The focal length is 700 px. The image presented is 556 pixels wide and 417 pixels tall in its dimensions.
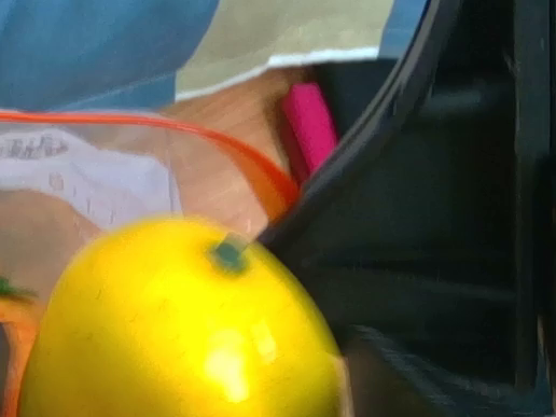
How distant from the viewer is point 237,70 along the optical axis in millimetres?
443

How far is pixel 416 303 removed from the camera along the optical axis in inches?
6.28

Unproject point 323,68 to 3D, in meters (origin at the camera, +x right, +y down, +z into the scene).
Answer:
(0.031, -0.101, 0.528)

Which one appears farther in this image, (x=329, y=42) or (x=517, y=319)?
(x=329, y=42)

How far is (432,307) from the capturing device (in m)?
0.159

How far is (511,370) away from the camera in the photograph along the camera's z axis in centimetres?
15.3

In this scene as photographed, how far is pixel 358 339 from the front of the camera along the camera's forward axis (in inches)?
5.57

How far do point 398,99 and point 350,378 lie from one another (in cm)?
5.6

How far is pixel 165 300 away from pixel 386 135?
0.186 ft

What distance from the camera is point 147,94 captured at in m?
0.388

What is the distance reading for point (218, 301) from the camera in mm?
122

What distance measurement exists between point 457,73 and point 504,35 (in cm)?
1.1

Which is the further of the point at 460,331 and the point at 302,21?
the point at 302,21

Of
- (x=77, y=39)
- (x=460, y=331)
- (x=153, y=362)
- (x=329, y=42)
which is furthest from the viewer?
(x=329, y=42)

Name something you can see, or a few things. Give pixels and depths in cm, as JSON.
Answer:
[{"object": "yellow fruit", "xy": [180, 411], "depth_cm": 11.5}]

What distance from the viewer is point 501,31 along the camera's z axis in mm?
126

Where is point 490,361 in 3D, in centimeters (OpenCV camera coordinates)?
(4.5, 3.3, 15.7)
